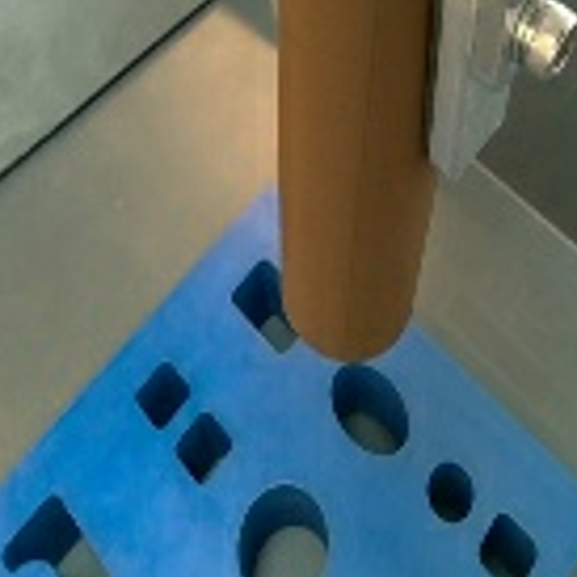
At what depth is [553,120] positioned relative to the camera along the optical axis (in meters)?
0.387

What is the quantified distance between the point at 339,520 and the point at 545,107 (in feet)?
0.732

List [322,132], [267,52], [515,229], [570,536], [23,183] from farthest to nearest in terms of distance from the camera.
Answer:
[267,52] → [23,183] → [515,229] → [570,536] → [322,132]

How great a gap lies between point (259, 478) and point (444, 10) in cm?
25.5

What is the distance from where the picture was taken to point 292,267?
163mm

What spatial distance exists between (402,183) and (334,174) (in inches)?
0.57

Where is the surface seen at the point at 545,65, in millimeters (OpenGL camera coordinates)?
(43, 28, -104)

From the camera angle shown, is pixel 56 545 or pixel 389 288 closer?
pixel 389 288

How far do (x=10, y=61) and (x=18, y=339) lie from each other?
6.31 inches

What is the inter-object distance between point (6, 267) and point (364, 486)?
274 mm

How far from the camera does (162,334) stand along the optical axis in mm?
371

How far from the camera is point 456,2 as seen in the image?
0.327ft

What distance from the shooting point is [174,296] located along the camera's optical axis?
380 millimetres

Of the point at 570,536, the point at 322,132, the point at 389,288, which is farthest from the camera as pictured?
the point at 570,536

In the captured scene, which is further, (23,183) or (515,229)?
(23,183)

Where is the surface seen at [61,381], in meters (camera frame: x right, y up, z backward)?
(-0.137, -0.041, -0.419)

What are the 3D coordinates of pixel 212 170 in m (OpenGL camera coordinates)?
(-0.054, 0.064, -0.475)

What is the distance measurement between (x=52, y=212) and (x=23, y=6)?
121 millimetres

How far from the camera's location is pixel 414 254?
0.157m

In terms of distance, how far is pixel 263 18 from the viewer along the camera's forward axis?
53.5 centimetres

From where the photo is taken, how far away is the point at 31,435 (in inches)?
16.01

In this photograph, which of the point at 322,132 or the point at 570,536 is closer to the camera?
the point at 322,132

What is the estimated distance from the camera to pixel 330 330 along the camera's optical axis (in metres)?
0.167
